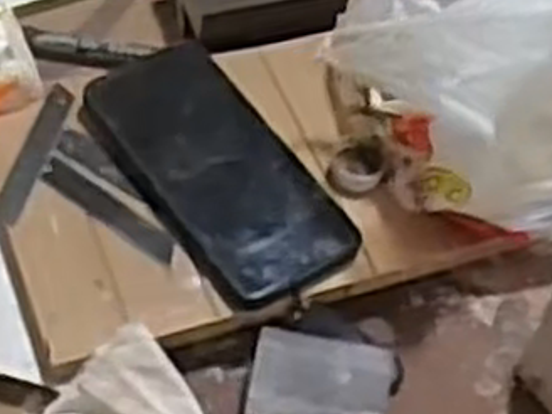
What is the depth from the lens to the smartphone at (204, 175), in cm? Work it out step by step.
Edges: (124, 64), (309, 286)
True size across the view ≈ 16.0 cm
Size in the image = √((309 − 124)² + (286 − 64)²) = 289 px
Focal length ≈ 1260 px
Distance = focal length × true size ÷ size in the image = 1260 × 16.0 ÷ 289 = 69.8 cm
